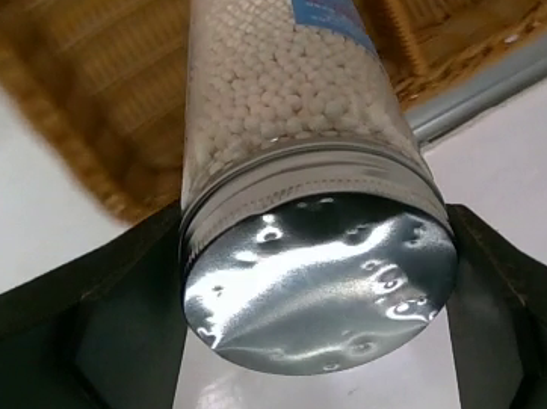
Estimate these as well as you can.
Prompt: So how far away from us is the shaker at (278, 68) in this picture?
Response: 14.0 centimeters

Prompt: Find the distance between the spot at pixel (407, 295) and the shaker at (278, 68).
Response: 6.0 centimeters

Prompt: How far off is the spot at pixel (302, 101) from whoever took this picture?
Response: 12.9 centimeters

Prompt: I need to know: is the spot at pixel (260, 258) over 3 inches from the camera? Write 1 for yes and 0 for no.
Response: 1

